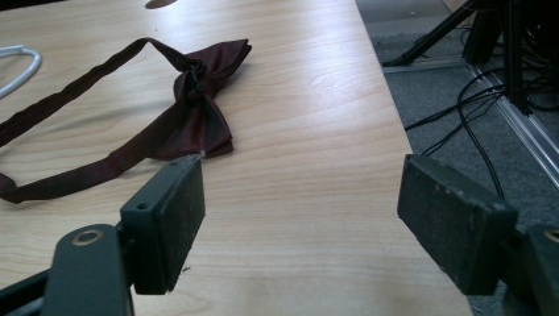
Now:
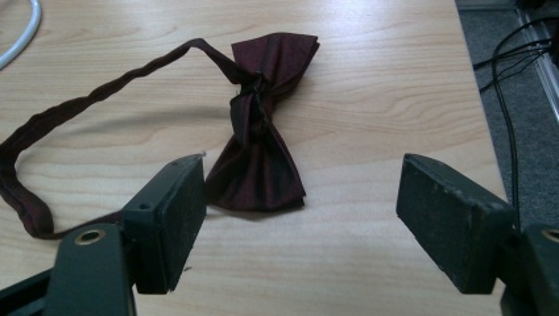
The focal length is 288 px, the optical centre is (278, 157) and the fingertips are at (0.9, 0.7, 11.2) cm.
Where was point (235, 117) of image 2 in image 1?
[176, 90]
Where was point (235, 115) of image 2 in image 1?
[176, 88]
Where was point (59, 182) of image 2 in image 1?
[30, 165]
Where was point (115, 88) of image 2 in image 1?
[86, 85]
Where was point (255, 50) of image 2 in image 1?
[201, 55]
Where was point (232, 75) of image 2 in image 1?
[176, 63]
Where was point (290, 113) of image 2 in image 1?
[229, 96]
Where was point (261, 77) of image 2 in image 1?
[199, 63]
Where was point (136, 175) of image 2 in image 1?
[97, 152]
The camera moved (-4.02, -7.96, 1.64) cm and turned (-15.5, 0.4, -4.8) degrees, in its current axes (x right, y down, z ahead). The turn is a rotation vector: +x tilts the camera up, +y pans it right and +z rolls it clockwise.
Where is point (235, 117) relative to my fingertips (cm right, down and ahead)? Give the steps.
Same point in image 1: (176, 90)
Lens distortion: small
With the camera's turn undone = (176, 90) rotated by (15.5, -0.4, 4.8) degrees = (172, -10)
Parallax in y = -10 - 117 = -127 px
Pixels from centre = -10 - 157 = -167 px
Depth = (focal length × move down - pixels from centre × move ahead) / parallax = (288 × (-7.96) - (-167) × 1.64) / (-127) = (-2292.48 - (-273.88)) / (-127) = -2018.6 / (-127) = 15.9 cm
Right of the camera = (x - centre x) × depth / focal length = (235 - 278) × 15.9 / 288 = -2.4 cm
Down from the camera = (y - centre y) × depth / focal length = (117 - 157) × 15.9 / 288 = -2.2 cm
From the fingertips = (right, down, depth) - fingertips = (-2.4, -2.2, 15.9) - (0.9, 0.7, 11.2) = (-3.3, -2.9, 4.7) cm
Between the fingers? no
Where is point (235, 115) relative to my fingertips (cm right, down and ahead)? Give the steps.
Same point in image 1: (176, 88)
Lens distortion: small
With the camera's turn undone = (176, 88) rotated by (15.5, -0.4, 4.8) degrees = (172, -13)
Parallax in y = -13 - 115 = -128 px
Pixels from centre = -13 - 157 = -170 px
Depth = (focal length × move down - pixels from centre × move ahead) / parallax = (288 × (-7.96) - (-170) × 1.64) / (-128) = (-2292.48 - (-278.8)) / (-128) = -2013.68 / (-128) = 15.7 cm
Right of the camera = (x - centre x) × depth / focal length = (235 - 278) × 15.7 / 288 = -2.3 cm
Down from the camera = (y - centre y) × depth / focal length = (115 - 157) × 15.7 / 288 = -2.3 cm
From the fingertips = (right, down, depth) - fingertips = (-2.3, -2.3, 15.7) - (0.9, 0.7, 11.2) = (-3.2, -3.0, 4.5) cm
Between the fingers? no
